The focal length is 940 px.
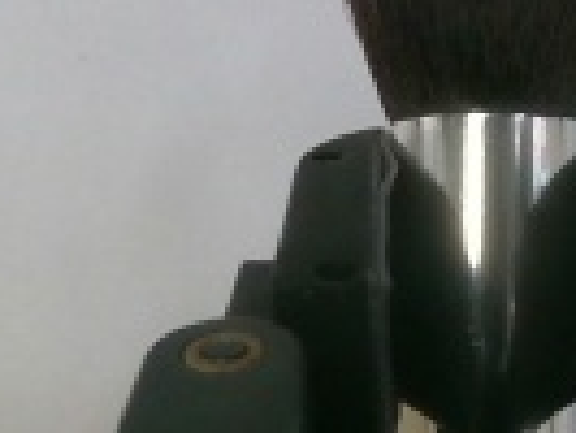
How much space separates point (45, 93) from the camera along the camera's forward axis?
17.2 cm

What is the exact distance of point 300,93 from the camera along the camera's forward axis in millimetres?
158

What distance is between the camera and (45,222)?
169 mm

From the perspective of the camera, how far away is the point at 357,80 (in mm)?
156

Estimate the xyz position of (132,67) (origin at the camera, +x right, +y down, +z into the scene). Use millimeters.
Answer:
(-25, -25, 168)

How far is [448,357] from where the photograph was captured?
3.88 inches

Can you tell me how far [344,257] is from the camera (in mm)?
87

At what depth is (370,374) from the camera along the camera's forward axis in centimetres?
8.3

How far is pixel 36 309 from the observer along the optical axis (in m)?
0.167

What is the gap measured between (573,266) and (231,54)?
8.1cm

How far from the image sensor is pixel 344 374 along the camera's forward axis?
0.083 m

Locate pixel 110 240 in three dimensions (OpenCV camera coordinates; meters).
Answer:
(-0.029, 0.004, 0.165)

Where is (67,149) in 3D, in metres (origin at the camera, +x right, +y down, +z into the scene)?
(-0.037, -0.011, 0.170)
